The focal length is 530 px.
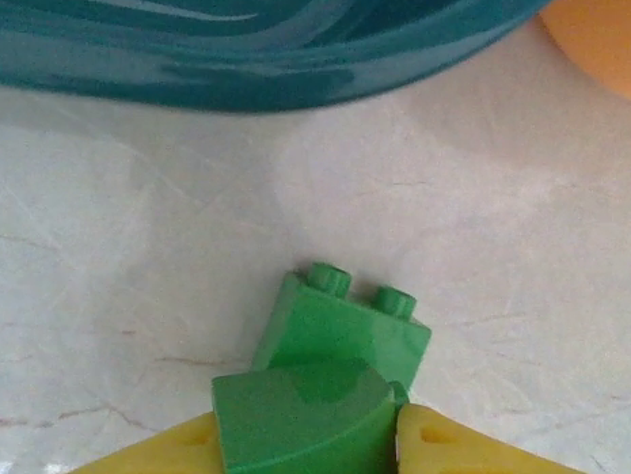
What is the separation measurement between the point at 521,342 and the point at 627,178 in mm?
50

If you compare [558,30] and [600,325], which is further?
[600,325]

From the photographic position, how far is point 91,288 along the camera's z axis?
0.114 meters

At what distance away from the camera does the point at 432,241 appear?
5.02 inches

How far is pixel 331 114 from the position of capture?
0.119m

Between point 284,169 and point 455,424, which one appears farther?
point 284,169

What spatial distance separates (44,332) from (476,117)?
109 millimetres

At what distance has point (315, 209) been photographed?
0.121 meters

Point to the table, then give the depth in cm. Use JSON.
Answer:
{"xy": [46, 292], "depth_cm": 11.2}

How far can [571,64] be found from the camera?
0.129 meters

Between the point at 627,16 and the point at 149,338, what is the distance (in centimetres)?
11.3

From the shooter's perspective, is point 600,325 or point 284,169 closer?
point 284,169

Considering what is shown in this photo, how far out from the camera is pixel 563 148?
5.18 inches

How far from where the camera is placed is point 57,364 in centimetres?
11.4

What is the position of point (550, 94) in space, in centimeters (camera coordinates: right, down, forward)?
(5.7, -3.5, 12.9)

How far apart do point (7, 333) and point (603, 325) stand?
0.144m

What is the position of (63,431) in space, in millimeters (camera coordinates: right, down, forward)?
(-56, 43, 116)

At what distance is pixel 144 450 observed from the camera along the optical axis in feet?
0.246
